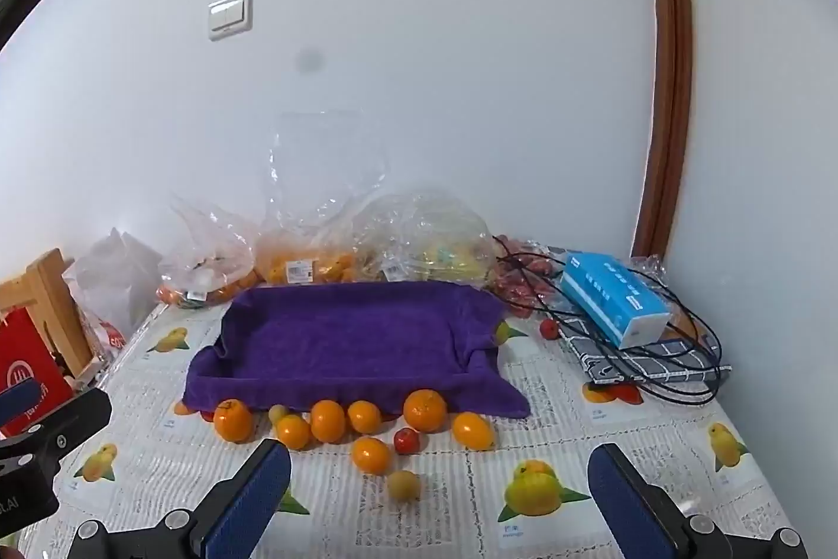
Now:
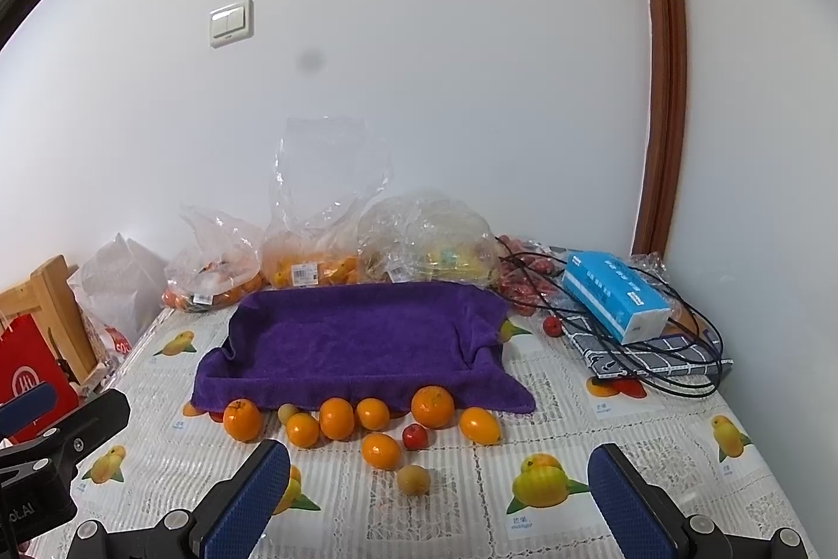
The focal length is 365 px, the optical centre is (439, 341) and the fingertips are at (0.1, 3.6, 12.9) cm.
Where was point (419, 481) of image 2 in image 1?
[409, 487]
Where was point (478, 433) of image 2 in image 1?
[471, 438]
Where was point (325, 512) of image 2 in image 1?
[314, 516]
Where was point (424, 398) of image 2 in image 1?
[417, 401]
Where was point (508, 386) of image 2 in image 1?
[502, 390]
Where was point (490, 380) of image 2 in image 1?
[484, 384]
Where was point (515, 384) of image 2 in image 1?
[510, 388]
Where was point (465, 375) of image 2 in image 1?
[459, 379]
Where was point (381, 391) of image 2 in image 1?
[372, 393]
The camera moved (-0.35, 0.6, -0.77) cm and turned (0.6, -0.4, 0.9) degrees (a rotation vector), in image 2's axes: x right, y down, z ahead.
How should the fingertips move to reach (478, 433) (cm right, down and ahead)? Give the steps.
In image 1: (471, 438)
Lens distortion: too large to triangulate
Depth ≈ 33.5 cm
Right of the camera ≈ 3.7 cm
Down from the camera ≈ 8.7 cm
Offset = (right, down, depth) − fingertips = (3.7, 8.7, 33.5) − (0.1, 3.6, 12.9) = (3.6, 5.1, 20.6) cm
If I closed now, would that point be between the fingertips? no
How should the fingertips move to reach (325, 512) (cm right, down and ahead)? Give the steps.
In image 1: (314, 516)
Lens distortion: too large to triangulate
Depth ≈ 27.8 cm
Right of the camera ≈ -9.8 cm
Down from the camera ≈ 14.7 cm
Offset = (right, down, depth) − fingertips = (-9.8, 14.7, 27.8) − (0.1, 3.6, 12.9) = (-9.9, 11.1, 14.9) cm
If I closed now, would that point be between the fingertips? no
